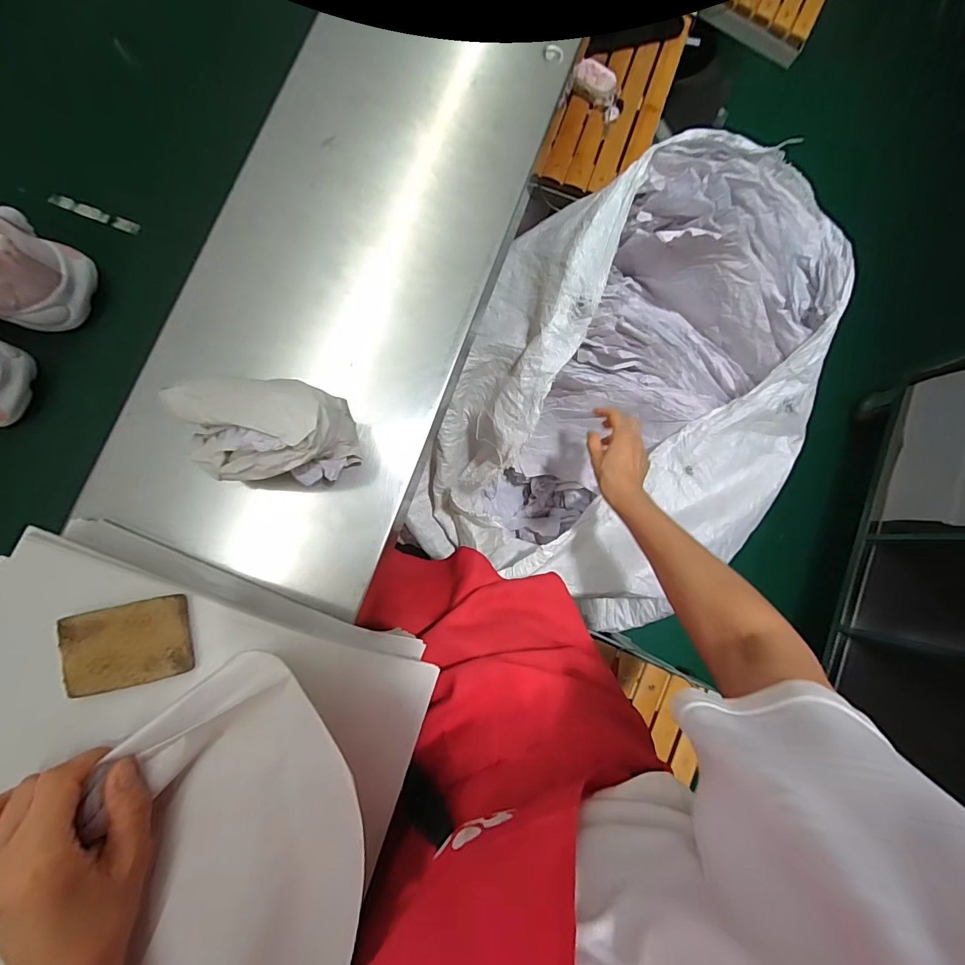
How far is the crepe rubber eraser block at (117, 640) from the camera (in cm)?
28.8
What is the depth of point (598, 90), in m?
0.661
